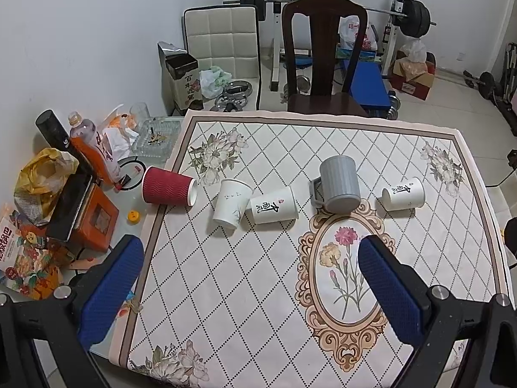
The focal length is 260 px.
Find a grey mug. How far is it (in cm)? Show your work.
Position in the image: (337, 179)
Opposite edges: (329, 157), (338, 213)
Size in pixels = √((338 - 329)² + (213 - 157)²) = 57 px
Physical size ≈ 11.9 cm
Distance = focal length · physical size / size in pixels = 260 · 11.9 / 57 = 54.3 cm
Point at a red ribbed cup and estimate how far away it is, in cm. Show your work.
Position in the image: (165, 187)
Opposite edges: (167, 204), (171, 171)
Size in pixels = √((171 - 167)² + (204 - 171)²) = 33 px
Physical size ≈ 7.1 cm
Distance = focal length · physical size / size in pixels = 260 · 7.1 / 33 = 55.9 cm
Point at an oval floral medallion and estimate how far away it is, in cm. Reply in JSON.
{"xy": [345, 316], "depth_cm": 39.7}
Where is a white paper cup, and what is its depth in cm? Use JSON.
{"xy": [406, 195], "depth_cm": 48.7}
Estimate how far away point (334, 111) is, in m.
1.26
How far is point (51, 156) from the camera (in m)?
0.45
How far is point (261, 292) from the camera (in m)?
0.44
